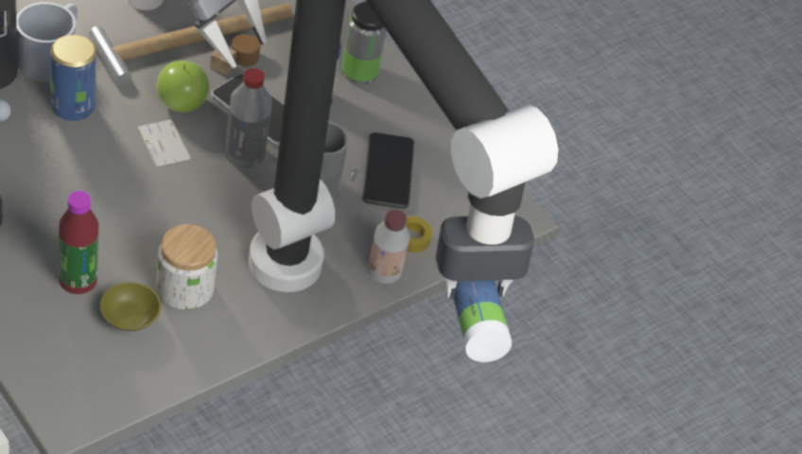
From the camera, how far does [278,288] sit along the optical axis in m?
2.476

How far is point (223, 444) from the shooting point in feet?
10.477

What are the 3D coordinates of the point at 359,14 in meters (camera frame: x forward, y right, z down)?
(2.700, -0.063, -0.326)

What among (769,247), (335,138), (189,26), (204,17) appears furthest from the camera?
(769,247)

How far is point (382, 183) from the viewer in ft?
8.666

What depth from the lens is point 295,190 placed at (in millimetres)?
2358

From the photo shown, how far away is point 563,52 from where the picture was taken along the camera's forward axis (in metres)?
4.033

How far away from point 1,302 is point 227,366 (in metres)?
0.322

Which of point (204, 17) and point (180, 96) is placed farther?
point (180, 96)

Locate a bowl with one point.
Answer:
(130,305)

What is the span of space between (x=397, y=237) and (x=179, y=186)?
354 mm

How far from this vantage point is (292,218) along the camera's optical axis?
2.390 m

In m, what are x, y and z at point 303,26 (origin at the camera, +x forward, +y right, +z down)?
(2.154, -0.120, -0.246)

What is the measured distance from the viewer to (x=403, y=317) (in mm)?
3450

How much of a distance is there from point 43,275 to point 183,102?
0.366 meters

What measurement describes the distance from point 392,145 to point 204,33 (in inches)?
21.12

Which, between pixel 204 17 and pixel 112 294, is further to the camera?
pixel 112 294

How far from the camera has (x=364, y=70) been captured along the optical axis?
108.53 inches

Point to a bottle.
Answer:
[249,121]
